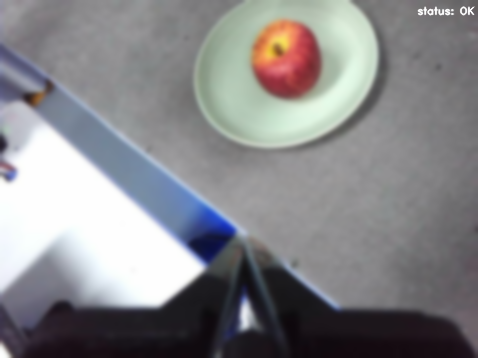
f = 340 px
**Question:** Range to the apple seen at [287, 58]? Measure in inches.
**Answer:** 12.7 in

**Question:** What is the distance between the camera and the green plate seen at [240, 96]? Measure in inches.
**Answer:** 15.7 in

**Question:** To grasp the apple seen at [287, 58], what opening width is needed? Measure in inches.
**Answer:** 2.8 in

